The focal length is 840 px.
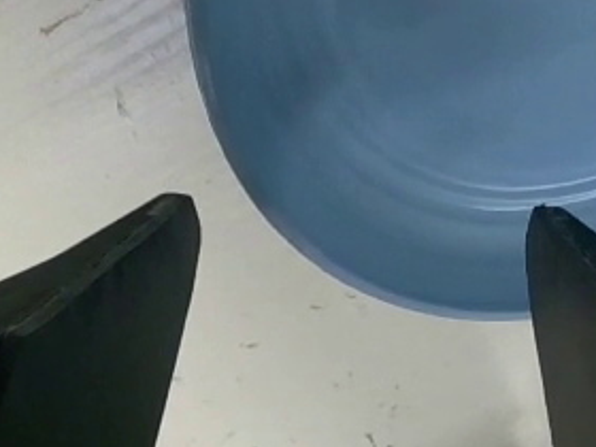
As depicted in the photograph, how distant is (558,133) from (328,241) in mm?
73

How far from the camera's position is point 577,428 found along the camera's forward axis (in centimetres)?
11.0

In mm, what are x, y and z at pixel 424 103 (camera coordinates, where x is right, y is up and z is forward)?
(30, 28, 193)

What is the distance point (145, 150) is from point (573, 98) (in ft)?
0.355

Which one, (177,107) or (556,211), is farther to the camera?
(177,107)

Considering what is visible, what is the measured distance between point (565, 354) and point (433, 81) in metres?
0.091

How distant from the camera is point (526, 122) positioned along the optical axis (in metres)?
0.206

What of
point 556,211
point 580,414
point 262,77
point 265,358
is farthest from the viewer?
point 265,358

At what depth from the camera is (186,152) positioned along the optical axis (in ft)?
0.705

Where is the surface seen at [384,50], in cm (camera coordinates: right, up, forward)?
(1.9, 3.8, 18.2)

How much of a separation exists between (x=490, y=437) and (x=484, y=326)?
8.0 cm

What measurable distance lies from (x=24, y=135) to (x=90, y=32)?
3.2 centimetres

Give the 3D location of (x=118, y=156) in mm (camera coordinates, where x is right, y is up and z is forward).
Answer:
(-44, 17, 211)

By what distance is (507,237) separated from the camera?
210 millimetres

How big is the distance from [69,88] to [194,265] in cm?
6.2

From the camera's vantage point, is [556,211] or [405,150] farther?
[405,150]

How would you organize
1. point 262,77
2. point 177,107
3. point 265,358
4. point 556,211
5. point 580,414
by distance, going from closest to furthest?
point 580,414 → point 556,211 → point 262,77 → point 177,107 → point 265,358

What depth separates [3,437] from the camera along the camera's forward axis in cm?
8.6

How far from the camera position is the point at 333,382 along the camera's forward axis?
30.0cm

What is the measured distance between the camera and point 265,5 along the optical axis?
15.5cm

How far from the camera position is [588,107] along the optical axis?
20.7cm

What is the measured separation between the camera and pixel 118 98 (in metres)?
0.200
